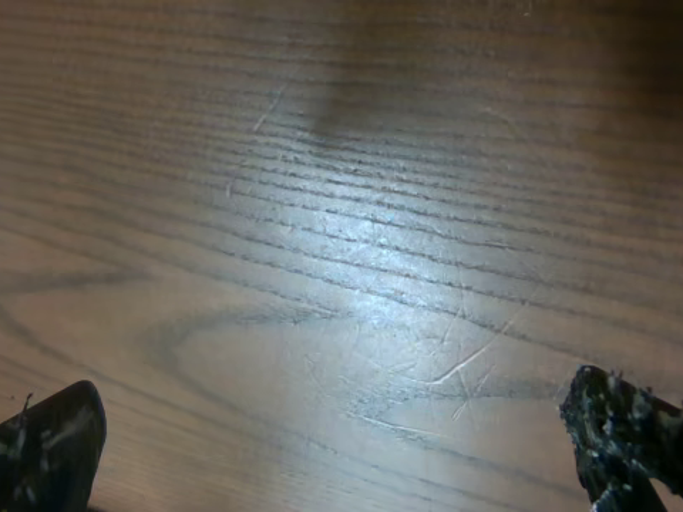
Quick one: depth of the spot at pixel [653, 279]? Measure in inches. Answer in JSON.
=> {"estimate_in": 5.4}
From this vantage point, how far off is the spot at pixel [521, 215]? Measure in inches. Answer in JSON.
=> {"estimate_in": 5.4}
Estimate the distance from the camera to the spot at pixel [537, 344]. Measure in inches. Answer in JSON.
=> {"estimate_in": 6.2}
Camera distance of the spot at pixel [649, 491]? Measure in inches. Answer in JSON.
=> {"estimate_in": 3.0}
Checking: how far is the spot at pixel [584, 416] from my camera right now? Measure in inches. Answer in JSON.
=> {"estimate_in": 3.6}
Need depth of the spot at pixel [298, 148] from the camera. Measure in inches. Answer in JSON.
=> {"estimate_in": 5.7}
Camera distance of the spot at pixel [235, 113]? Measure in inches. Answer in JSON.
=> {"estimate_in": 5.6}
